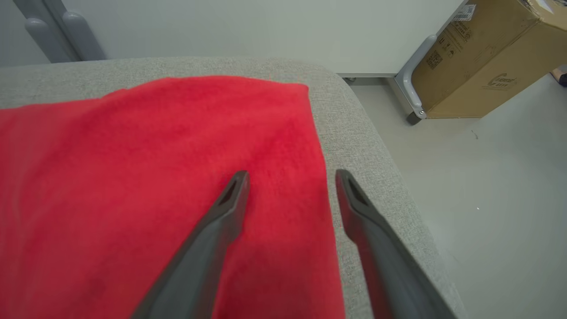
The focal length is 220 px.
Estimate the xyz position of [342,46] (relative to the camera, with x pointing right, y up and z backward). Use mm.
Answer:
(169, 320, -626)

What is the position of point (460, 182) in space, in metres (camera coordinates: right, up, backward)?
(0.599, -0.086, -0.724)

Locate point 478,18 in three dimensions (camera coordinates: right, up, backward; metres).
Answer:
(0.568, 0.406, -0.609)

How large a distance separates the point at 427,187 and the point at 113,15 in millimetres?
913

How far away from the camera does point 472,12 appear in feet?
2.021

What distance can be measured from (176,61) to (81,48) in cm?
41.0

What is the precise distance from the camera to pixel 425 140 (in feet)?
2.577

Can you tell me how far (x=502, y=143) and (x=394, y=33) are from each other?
670 millimetres

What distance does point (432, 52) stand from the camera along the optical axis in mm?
747

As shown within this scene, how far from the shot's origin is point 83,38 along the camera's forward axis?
41.9cm

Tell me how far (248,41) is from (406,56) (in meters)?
0.547

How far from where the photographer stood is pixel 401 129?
30.72 inches

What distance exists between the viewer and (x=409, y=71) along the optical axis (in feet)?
2.588

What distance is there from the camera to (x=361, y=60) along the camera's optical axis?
0.702m

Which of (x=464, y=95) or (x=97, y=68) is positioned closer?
(x=97, y=68)

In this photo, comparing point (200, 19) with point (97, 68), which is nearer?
point (97, 68)

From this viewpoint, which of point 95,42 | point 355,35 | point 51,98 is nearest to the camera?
point 51,98

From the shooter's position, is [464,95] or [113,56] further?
[464,95]

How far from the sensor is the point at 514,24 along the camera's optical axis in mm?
536

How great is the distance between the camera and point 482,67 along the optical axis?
620 millimetres

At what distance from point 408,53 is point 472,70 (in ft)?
0.641

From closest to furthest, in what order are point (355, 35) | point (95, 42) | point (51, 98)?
point (51, 98) → point (95, 42) → point (355, 35)

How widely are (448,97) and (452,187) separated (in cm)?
30.3
